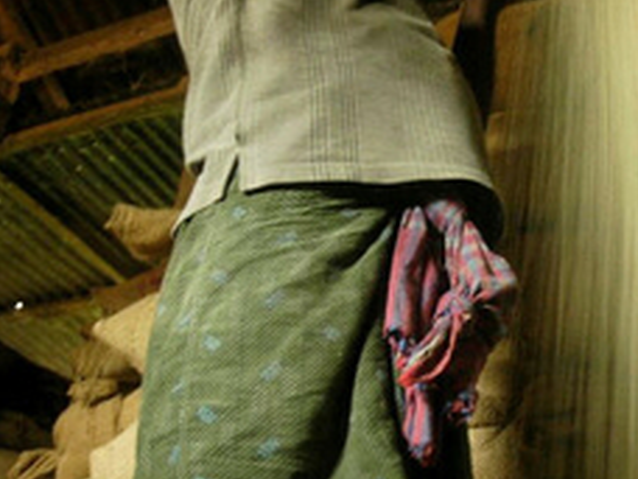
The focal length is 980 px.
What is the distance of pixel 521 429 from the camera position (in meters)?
1.86

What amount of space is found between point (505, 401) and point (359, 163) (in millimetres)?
638

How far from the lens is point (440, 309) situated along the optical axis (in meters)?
1.40

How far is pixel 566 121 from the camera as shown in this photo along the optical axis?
7.54 feet

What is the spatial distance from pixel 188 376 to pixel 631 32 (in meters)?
1.63

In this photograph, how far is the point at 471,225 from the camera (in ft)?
4.90

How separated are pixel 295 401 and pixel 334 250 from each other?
0.24m

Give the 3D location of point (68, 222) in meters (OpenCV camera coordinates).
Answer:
(-1.55, -0.11, 6.44)

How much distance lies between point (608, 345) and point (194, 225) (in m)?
0.92

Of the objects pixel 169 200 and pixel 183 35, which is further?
pixel 169 200

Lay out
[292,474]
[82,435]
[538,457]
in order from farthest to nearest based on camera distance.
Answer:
1. [82,435]
2. [538,457]
3. [292,474]

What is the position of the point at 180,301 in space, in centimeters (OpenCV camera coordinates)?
(-20, 9, 150)

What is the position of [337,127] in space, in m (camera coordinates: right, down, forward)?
(0.03, -0.17, 1.52)

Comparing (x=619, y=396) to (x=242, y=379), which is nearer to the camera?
(x=242, y=379)

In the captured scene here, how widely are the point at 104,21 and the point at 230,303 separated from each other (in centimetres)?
392

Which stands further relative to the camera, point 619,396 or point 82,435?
point 82,435

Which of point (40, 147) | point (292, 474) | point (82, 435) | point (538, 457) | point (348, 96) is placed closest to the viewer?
point (292, 474)

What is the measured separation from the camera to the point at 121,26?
4804 mm

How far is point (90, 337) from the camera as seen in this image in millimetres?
3109

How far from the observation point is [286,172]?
58.5 inches

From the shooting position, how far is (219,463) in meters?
1.26

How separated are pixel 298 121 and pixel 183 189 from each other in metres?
1.47

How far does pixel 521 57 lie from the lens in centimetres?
229
